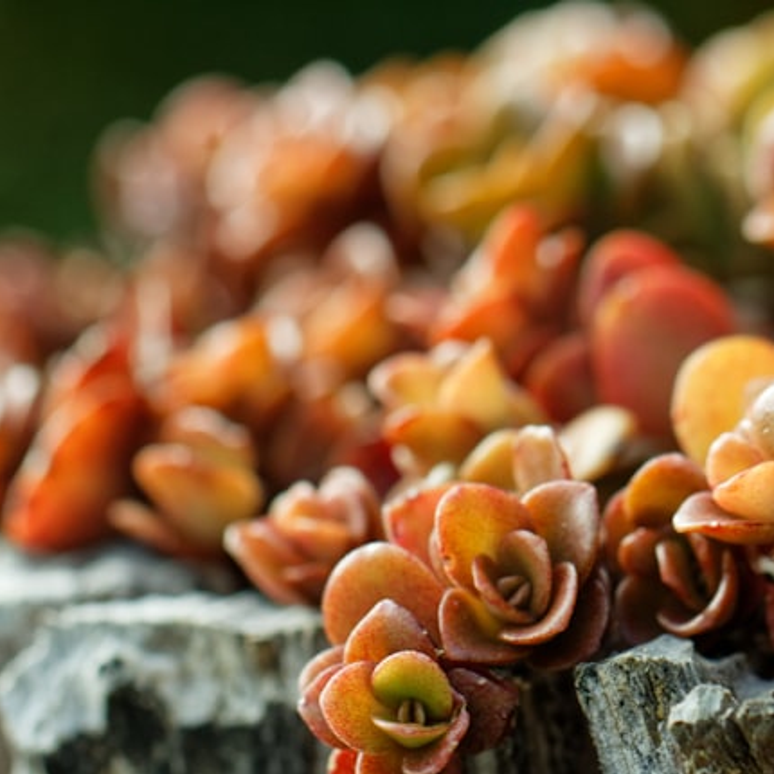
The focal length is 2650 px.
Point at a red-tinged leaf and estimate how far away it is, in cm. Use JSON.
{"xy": [652, 339], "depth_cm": 31.0}
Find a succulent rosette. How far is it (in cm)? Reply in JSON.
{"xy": [398, 726], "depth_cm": 25.8}
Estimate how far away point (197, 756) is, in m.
0.309
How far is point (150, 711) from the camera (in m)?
0.308
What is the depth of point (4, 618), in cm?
33.4
